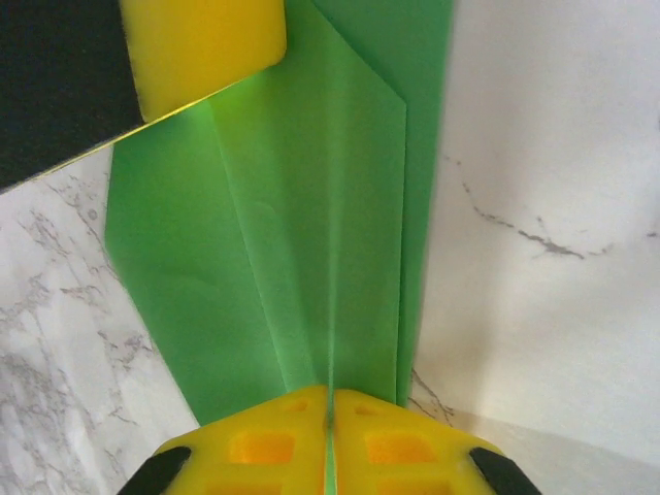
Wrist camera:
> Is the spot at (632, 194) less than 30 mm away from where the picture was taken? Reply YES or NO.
NO
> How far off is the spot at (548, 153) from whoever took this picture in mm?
about 67 mm
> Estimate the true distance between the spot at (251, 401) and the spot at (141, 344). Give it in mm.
about 50 mm
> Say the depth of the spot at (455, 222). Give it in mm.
about 76 mm
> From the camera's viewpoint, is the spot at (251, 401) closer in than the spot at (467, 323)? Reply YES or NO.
NO
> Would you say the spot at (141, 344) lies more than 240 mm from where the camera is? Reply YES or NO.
NO
